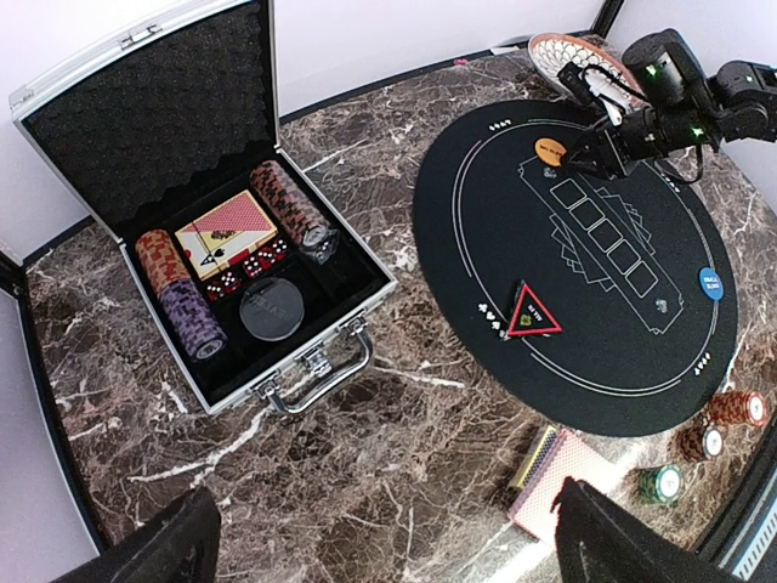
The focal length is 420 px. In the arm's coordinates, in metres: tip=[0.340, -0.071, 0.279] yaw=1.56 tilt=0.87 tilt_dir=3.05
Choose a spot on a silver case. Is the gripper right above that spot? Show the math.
Silver case: at (174, 18)
Going straight down, the gripper lands at: (358, 490)
Offset right in the picture: about -0.135 m
Offset up in the picture: about 0.269 m
Picture right, in the arm's axes = (cos(yaw), sin(yaw)) = (cos(1.56), sin(1.56)) = (0.011, 1.000)
Picture up, in the arm's axes = (-sin(yaw), cos(yaw)) = (-1.000, 0.011)
Move = offset right * picture right + offset up * picture up = -0.135 * (0.011, 1.000) + 0.269 * (-1.000, 0.011) = (-0.270, -0.132) m
New position = tip + move = (0.340, -0.071) + (-0.270, -0.132) = (0.070, -0.203) m
Distance to move = sqrt((-0.270)^2 + (-0.132)^2) = 0.301 m
Lined up (within 0.02 m)? 0.301 >= 0.02, so no
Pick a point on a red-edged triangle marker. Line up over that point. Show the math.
Red-edged triangle marker: at (532, 321)
Going straight down, the gripper lands at: (358, 490)
Offset right in the picture: about 0.173 m
Offset up in the picture: about 0.155 m
Picture right, in the arm's axes = (cos(yaw), sin(yaw)) = (cos(1.56), sin(1.56)) = (0.011, 1.000)
Picture up, in the arm's axes = (-sin(yaw), cos(yaw)) = (-1.000, 0.011)
Move = offset right * picture right + offset up * picture up = 0.173 * (0.011, 1.000) + 0.155 * (-1.000, 0.011) = (-0.153, 0.175) m
New position = tip + move = (0.340, -0.071) + (-0.153, 0.175) = (0.187, 0.104) m
Distance to move = sqrt((-0.153)^2 + 0.175^2) = 0.232 m
Lined up before moving (within 0.02 m)? 0.232 >= 0.02, so no
